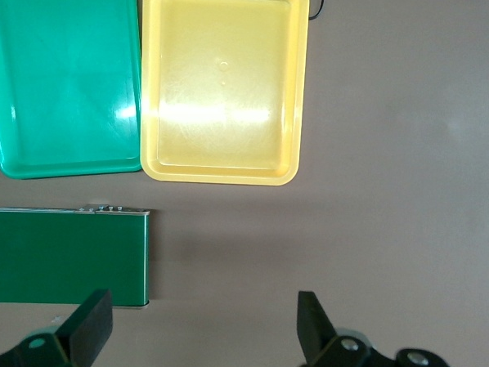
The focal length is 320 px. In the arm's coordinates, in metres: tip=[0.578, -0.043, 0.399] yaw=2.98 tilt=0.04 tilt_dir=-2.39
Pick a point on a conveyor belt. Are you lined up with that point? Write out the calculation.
Conveyor belt: at (56, 256)
Going straight down, the gripper lands at: (215, 198)
Offset right in the picture ≈ -0.254 m
Offset up in the picture ≈ -0.079 m
Picture right, in the arm's axes = (cos(yaw), sin(yaw)) = (cos(2.98), sin(2.98)) = (-0.987, 0.161)
Picture up, in the arm's axes = (-sin(yaw), cos(yaw)) = (-0.161, -0.987)
Move = offset right × picture right + offset up × picture up = -0.254 × (-0.987, 0.161) + (-0.079) × (-0.161, -0.987) = (0.263, 0.037) m
New position = tip + move = (0.578, -0.043) + (0.263, 0.037) = (0.841, -0.006) m
Distance to move = √(0.263² + 0.037²) = 0.266 m
Lined up (within 0.02 m)? 0.266 ≥ 0.02, so no
